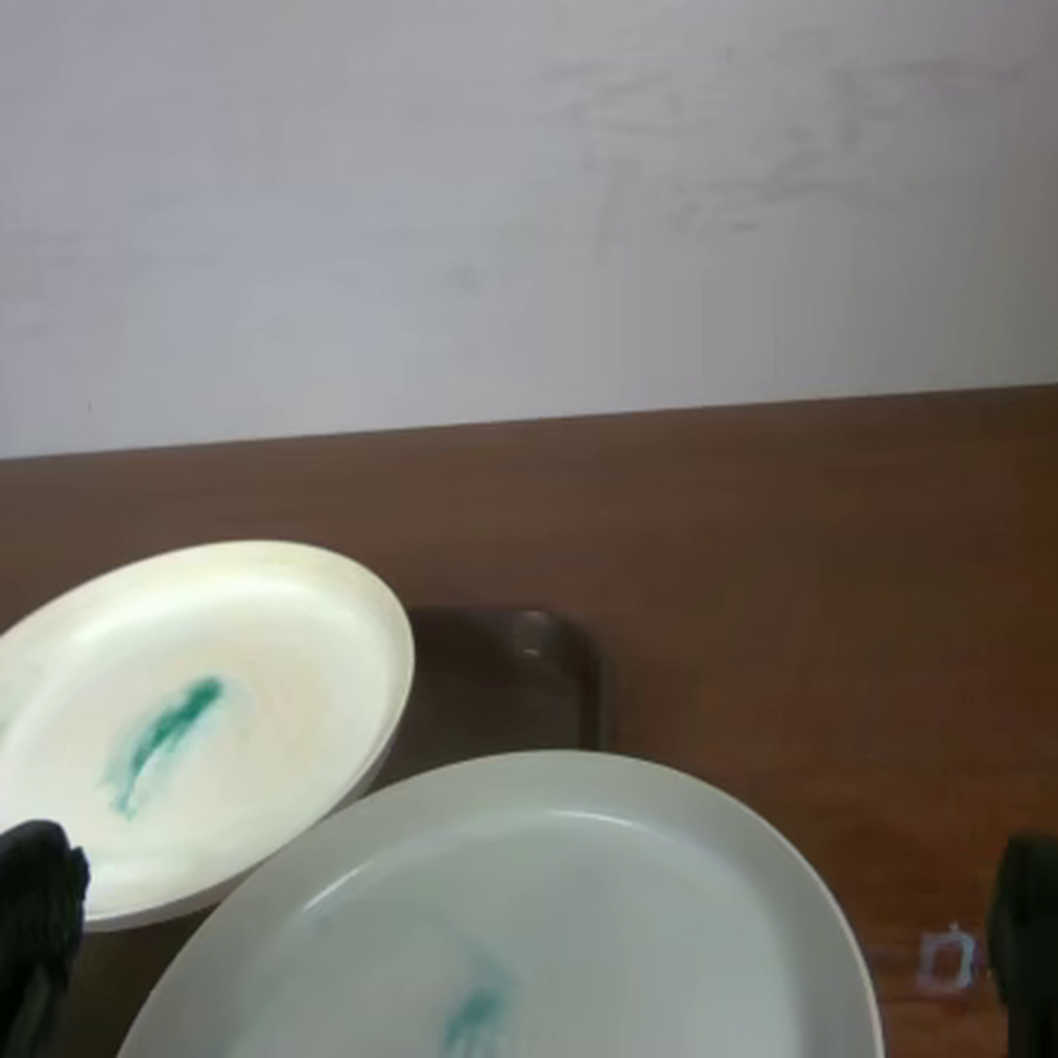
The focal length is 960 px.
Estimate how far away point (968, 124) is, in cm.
53.5
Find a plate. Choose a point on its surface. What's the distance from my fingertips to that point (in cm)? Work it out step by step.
Where the fingertips would meet: at (527, 875), depth ≈ 9.5 cm
Plate: at (548, 906), depth ≈ 27.8 cm
Ahead = object depth − fingertip depth = 27.8 − 9.5 = 18.3 cm
Right of the fingertips ≈ 0.6 cm
Down from the fingertips ≈ 7.6 cm
Total distance = √(ahead² + right² + down²) = √(18.3² + 0.6² + 7.6²) = 19.8 cm
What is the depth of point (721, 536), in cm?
47.9
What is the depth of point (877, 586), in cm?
42.9
